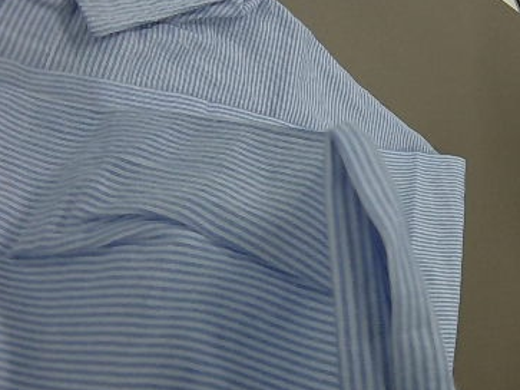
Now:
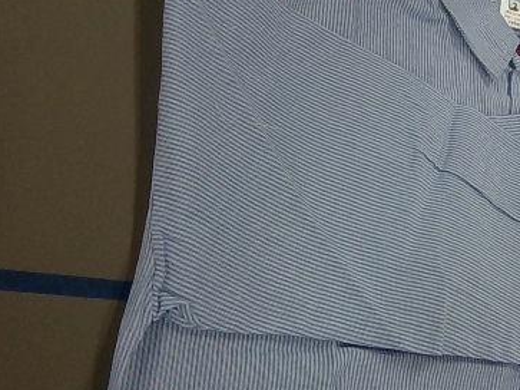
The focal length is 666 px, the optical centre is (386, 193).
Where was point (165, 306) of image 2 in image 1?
out of view
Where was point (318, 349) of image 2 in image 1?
out of view
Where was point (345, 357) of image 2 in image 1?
out of view
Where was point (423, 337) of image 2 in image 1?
out of view
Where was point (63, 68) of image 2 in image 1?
out of view
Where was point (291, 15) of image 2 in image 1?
out of view
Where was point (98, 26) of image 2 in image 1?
out of view
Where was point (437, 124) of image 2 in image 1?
out of view
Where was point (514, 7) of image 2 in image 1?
out of view
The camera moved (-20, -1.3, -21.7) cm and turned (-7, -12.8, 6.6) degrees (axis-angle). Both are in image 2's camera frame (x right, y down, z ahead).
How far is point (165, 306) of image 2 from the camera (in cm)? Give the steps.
Match in image 1: out of view, so can't triangulate
Depth ≈ 34.0 cm
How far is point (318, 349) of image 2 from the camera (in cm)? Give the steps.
Match in image 1: out of view, so can't triangulate
Depth ≈ 38.2 cm
